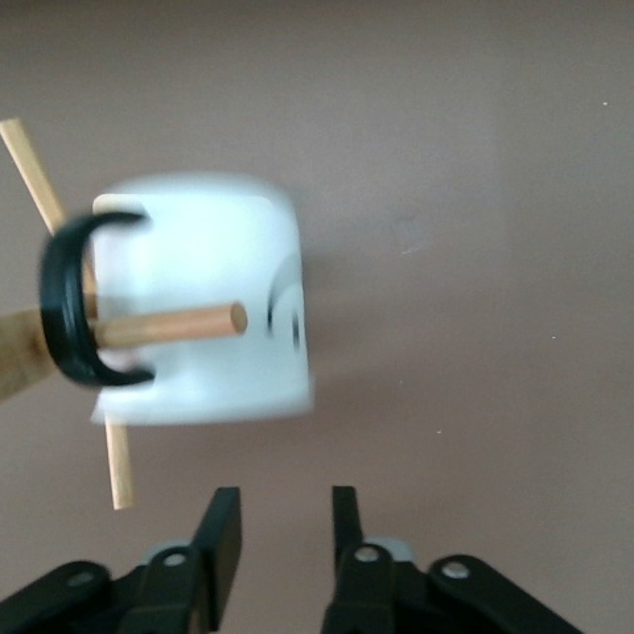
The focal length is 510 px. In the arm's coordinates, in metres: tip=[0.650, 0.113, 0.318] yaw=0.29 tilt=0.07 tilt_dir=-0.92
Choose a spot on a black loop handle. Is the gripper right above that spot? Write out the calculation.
Black loop handle: at (69, 337)
Where the gripper would land: (295, 381)
Offset right in the image ≈ -0.079 m
Offset up in the image ≈ 0.055 m
Image right, in the arm's axes = (cos(yaw), sin(yaw)) = (cos(0.29), sin(0.29)) = (0.958, 0.286)
Image up, in the arm's axes = (-sin(yaw), cos(yaw)) = (-0.286, 0.958)
Move = offset right · image right + offset up · image up = -0.079 · (0.958, 0.286) + 0.055 · (-0.286, 0.958) = (-0.091, 0.030) m
Goal = tip + move = (0.650, 0.113) + (-0.091, 0.030) = (0.559, 0.143) m
Length of the move = √((-0.091)² + 0.030²) = 0.096 m
Lined up (within 0.02 m)? 0.096 ≥ 0.02, so no
